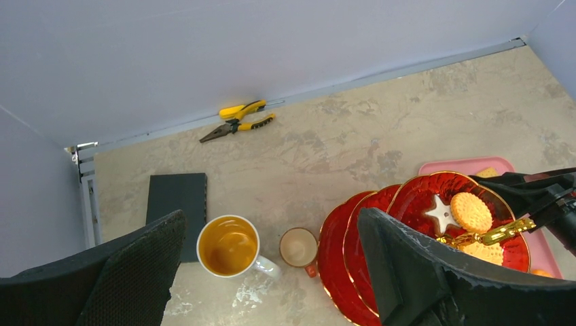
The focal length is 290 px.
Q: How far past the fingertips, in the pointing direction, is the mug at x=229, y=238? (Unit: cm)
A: ~15.2 cm
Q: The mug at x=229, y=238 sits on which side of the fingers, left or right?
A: left
